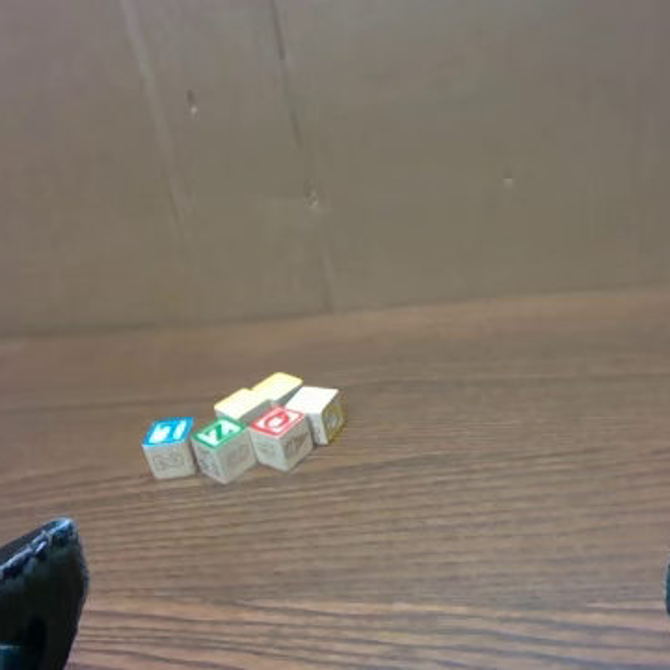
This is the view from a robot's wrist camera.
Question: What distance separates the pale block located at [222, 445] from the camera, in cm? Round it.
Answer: Maybe 41 cm.

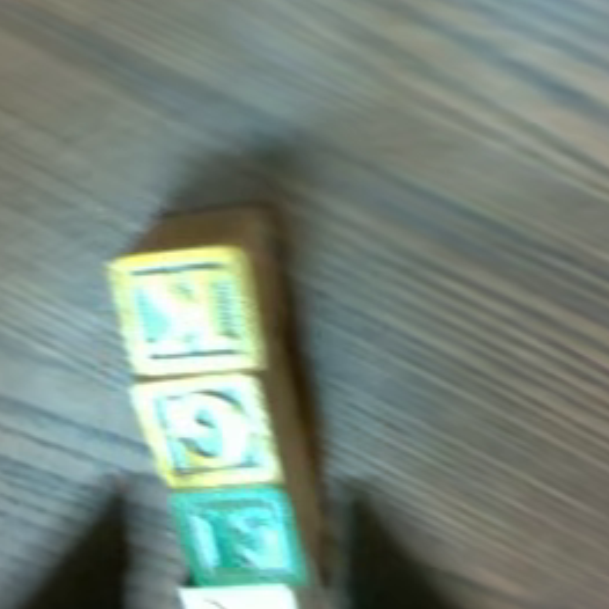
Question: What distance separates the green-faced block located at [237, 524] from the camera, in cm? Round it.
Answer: Maybe 18 cm.

